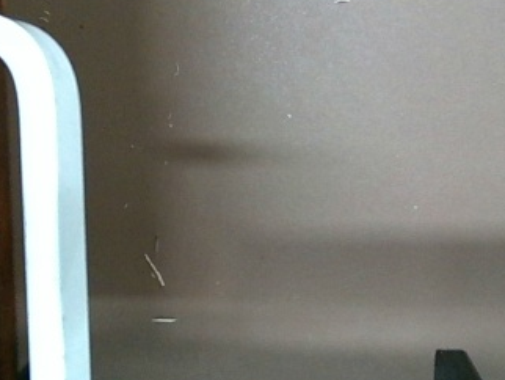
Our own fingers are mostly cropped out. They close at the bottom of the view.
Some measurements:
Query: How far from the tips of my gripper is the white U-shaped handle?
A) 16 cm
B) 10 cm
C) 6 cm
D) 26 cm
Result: B
